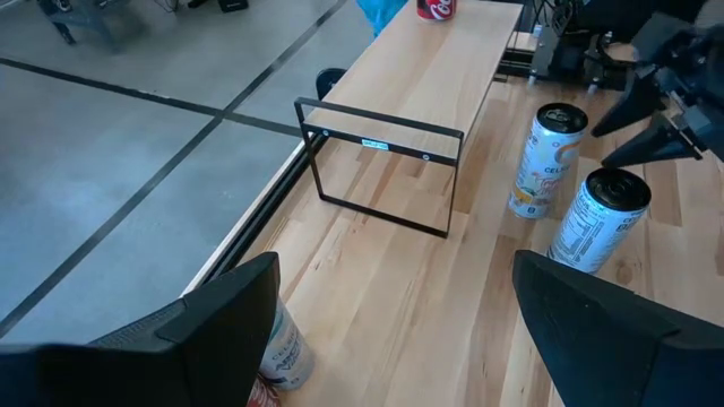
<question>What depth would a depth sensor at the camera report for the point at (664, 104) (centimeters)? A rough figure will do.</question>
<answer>40 cm.</answer>
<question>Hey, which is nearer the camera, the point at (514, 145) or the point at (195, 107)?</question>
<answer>The point at (514, 145).</answer>
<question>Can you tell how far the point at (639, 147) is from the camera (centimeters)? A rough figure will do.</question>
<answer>37 cm.</answer>
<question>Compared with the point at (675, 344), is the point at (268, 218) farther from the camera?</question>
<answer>Yes.</answer>
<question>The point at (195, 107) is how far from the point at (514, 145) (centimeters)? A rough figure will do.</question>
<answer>215 cm.</answer>
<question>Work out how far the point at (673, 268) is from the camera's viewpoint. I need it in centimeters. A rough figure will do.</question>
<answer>45 cm.</answer>
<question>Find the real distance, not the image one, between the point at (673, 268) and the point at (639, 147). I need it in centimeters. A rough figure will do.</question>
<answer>19 cm.</answer>
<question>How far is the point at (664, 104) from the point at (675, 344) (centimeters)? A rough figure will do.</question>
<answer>46 cm.</answer>
